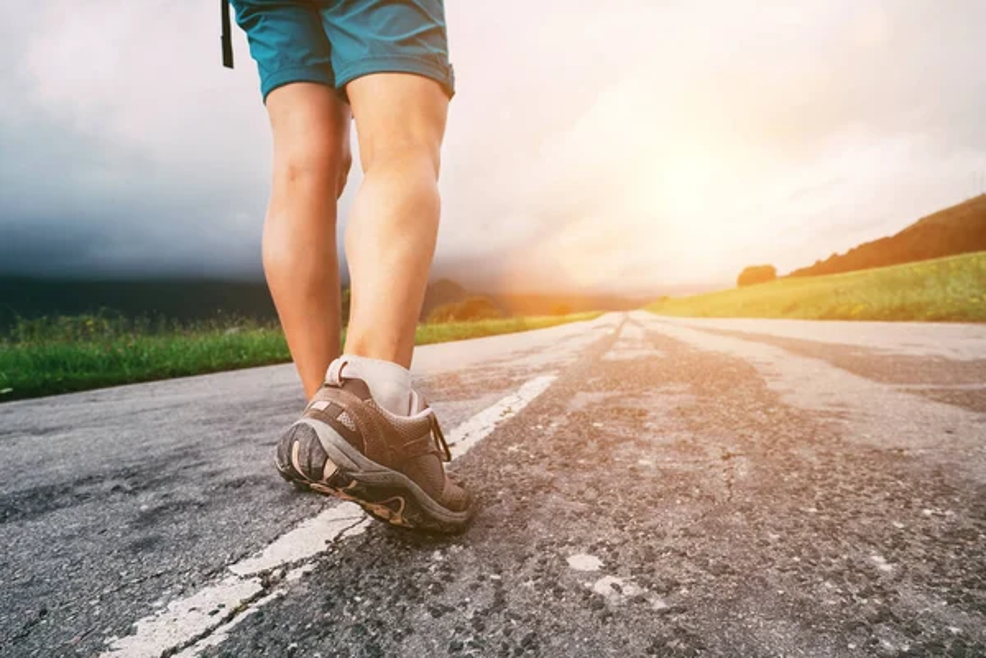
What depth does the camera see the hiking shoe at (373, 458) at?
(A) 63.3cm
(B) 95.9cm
(A) 63.3cm
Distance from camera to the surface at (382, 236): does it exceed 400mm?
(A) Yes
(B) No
(A) Yes
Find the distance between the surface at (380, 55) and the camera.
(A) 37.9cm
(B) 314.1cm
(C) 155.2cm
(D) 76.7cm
(D) 76.7cm
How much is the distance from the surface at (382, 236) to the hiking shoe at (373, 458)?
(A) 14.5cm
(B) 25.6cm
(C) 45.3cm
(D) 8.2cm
(B) 25.6cm
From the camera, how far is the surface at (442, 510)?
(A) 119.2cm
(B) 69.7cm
(B) 69.7cm
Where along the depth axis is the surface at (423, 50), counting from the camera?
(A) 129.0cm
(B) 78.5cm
(B) 78.5cm
